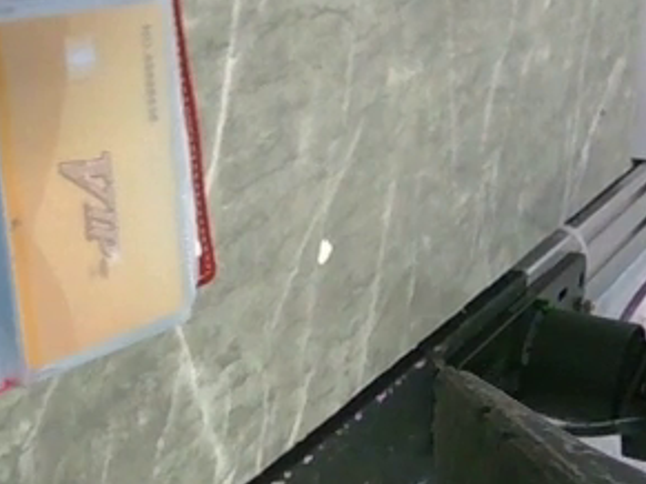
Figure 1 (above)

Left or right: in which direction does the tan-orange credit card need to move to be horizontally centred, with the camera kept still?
right
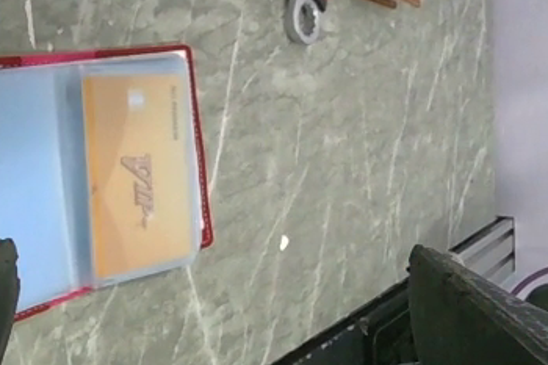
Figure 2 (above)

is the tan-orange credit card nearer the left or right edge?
left
